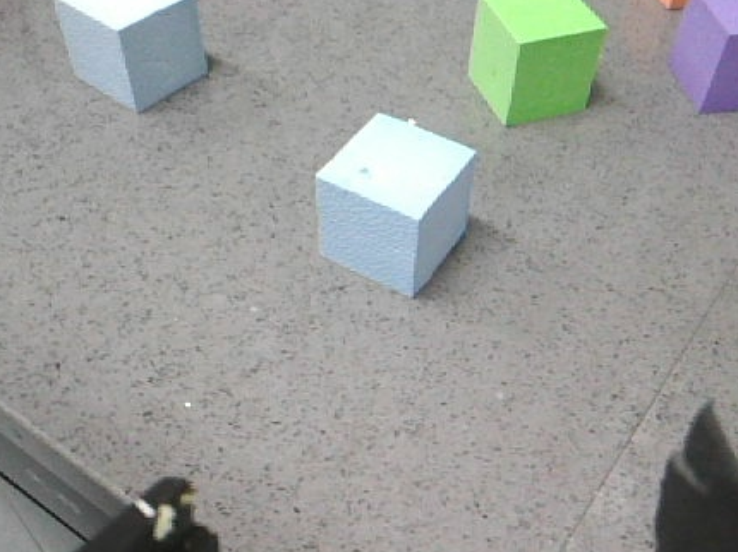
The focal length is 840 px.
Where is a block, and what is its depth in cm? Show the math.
Pixel: (393, 192)
Endpoints: (360, 273), (422, 128)
Size in the image = √((422 - 360)² + (273 - 128)²) = 158 px
Actual size ≈ 8.3 cm
Depth = focal length × actual size / size in the image = 840 × 8.3 / 158 = 44.1 cm
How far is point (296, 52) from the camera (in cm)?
58.7
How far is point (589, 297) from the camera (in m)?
0.45
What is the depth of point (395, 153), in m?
0.43
